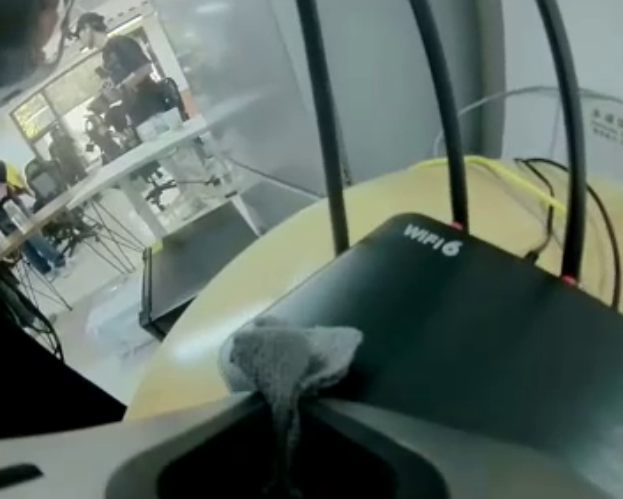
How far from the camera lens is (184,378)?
0.19 metres

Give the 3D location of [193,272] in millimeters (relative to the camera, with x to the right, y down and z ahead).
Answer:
(-339, 65, 717)

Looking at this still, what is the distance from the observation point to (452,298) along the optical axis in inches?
5.40

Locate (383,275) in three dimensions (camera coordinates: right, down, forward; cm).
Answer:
(4.5, 1.6, 16.2)

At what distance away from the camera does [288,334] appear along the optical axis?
105 mm

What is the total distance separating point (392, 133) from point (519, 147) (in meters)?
0.22

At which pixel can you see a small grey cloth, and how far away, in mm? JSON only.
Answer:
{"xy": [290, 357], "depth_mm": 102}

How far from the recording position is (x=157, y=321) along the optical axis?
0.61m

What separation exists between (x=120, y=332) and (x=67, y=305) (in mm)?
1215

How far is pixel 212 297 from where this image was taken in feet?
0.83

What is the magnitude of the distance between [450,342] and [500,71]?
2.245 feet

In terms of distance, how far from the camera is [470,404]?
3.79 inches

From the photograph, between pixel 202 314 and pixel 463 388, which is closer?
pixel 463 388

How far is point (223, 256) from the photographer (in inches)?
28.99

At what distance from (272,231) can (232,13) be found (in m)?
0.31

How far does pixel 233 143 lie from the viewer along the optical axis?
62.3cm

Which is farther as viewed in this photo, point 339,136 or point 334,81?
point 339,136

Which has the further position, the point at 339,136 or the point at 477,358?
the point at 339,136
